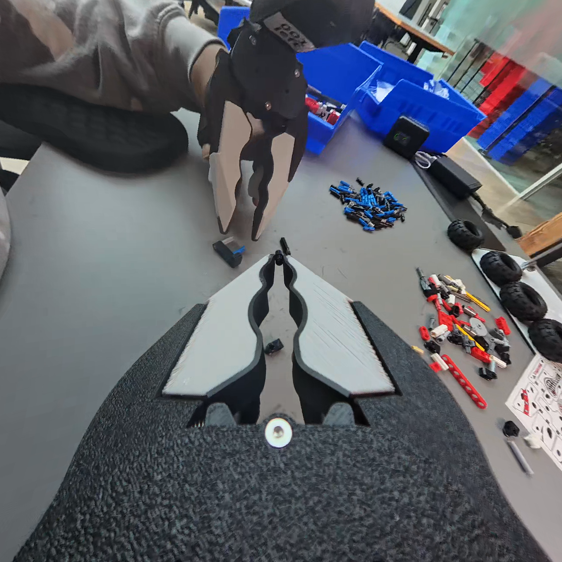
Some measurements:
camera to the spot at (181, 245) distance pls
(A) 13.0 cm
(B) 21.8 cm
(B)
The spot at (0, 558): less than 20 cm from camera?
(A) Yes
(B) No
(A)
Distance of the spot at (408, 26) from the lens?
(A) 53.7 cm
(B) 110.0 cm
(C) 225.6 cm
(C)
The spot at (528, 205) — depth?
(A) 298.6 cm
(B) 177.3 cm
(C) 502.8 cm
(A)
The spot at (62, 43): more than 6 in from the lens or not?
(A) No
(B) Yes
(B)
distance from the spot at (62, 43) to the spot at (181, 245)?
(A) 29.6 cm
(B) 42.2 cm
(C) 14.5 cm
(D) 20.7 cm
(D)
